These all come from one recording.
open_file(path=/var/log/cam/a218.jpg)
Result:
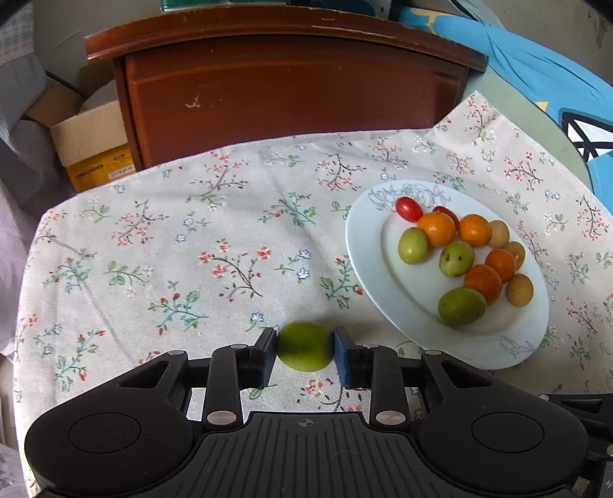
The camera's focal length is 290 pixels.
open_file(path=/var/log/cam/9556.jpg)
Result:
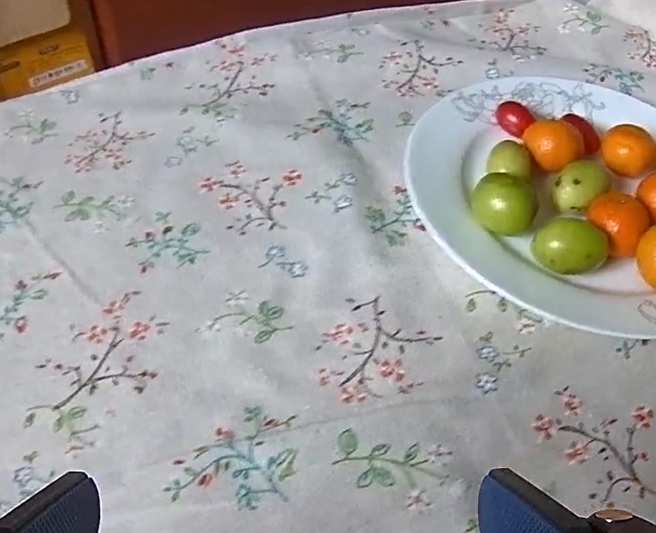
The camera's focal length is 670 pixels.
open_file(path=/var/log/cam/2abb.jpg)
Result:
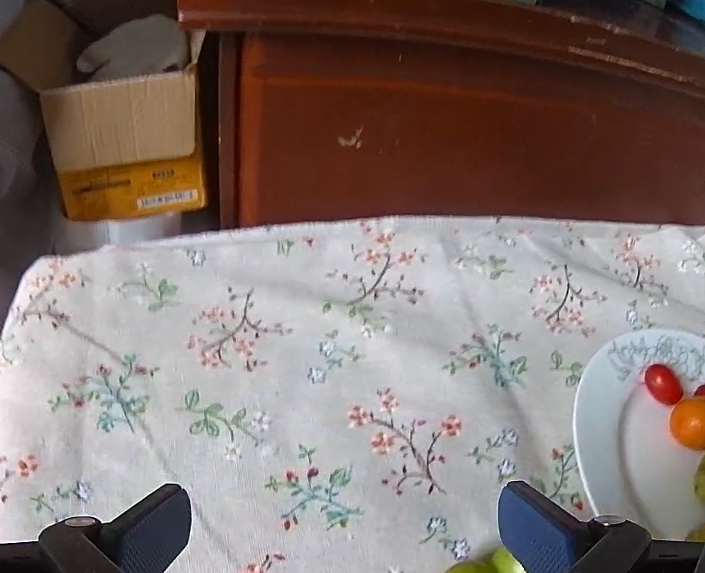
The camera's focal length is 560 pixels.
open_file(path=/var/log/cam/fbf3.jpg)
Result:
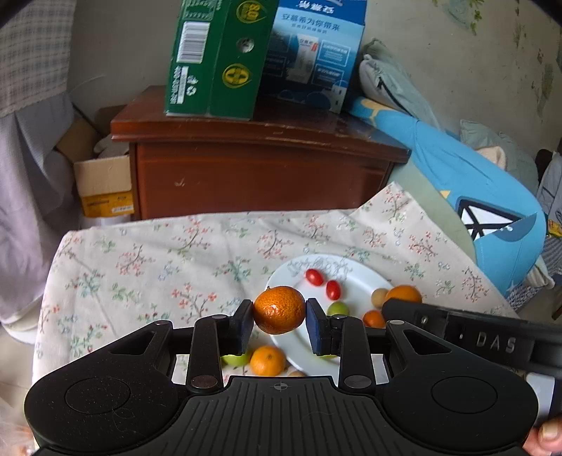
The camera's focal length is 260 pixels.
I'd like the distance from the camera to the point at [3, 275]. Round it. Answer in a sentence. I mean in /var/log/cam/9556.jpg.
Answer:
The z-distance from the camera to the point at [3, 275] is 13 inches.
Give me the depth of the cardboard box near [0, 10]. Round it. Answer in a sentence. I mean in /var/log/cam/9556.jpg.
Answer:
The estimated depth of the cardboard box near [0, 10] from the camera is 19 inches.
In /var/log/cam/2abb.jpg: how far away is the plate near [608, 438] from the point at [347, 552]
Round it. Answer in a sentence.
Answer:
Measured point to point, the point at [347, 552] and the plate near [608, 438] are 6 inches apart.
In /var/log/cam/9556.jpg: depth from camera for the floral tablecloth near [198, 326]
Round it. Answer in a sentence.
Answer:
The camera sees the floral tablecloth near [198, 326] at a depth of 12 inches.
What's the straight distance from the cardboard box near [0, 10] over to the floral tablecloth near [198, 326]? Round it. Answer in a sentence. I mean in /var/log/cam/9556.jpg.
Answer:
The 3D distance between the cardboard box near [0, 10] and the floral tablecloth near [198, 326] comes to 15 inches.
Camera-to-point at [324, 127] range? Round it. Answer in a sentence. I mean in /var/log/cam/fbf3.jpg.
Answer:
The camera is separated from the point at [324, 127] by 15 inches.
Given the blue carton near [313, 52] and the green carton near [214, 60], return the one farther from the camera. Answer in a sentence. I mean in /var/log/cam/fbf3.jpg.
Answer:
In terms of distance to the camera, between the blue carton near [313, 52] and the green carton near [214, 60] the larger belongs to the blue carton.
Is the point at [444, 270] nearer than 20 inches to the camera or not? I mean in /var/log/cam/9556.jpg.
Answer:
yes
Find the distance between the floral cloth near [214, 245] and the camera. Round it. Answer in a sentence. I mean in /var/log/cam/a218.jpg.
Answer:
From where the picture was taken, the floral cloth near [214, 245] is about 9 inches away.
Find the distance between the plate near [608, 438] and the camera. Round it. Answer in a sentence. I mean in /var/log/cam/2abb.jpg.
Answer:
The estimated depth of the plate near [608, 438] from the camera is 10 inches.
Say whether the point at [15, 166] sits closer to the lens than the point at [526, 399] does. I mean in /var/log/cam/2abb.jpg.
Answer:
no
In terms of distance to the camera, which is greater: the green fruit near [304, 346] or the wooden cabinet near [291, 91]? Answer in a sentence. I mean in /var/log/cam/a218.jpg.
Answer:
Comparing how far the green fruit near [304, 346] and the wooden cabinet near [291, 91] are from the camera, the farther is the wooden cabinet.
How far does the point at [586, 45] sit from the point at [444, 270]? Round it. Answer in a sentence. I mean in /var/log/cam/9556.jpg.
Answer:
The distance of the point at [444, 270] from the point at [586, 45] is about 10 inches.
